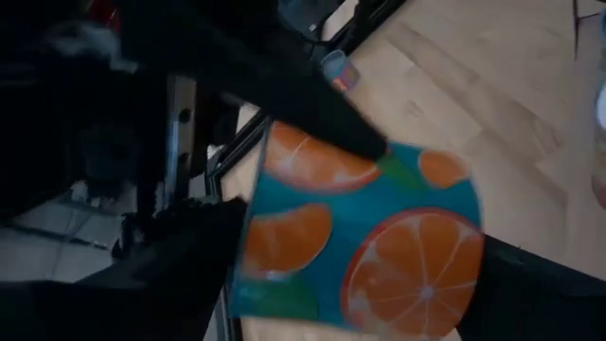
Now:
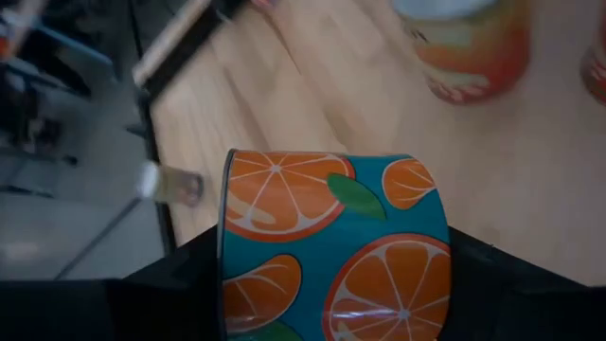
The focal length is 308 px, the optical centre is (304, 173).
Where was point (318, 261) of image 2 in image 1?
moved
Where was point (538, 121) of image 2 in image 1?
out of view
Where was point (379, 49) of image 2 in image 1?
[478, 140]
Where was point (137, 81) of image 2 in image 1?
[211, 158]
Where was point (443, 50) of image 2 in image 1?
out of view
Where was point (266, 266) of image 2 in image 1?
moved
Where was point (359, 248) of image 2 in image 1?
moved
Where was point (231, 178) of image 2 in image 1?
moved
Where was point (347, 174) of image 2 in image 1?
moved
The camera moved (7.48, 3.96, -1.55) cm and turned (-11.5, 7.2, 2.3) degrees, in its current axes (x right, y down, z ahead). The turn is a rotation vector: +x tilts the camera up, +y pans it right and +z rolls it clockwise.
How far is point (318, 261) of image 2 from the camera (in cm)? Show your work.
Match in image 1: it moved, so can't triangulate
Estimated depth ≈ 7.2 cm
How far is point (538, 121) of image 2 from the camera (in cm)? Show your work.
Match in image 1: out of view, so can't triangulate
Estimated depth ≈ 20.1 cm
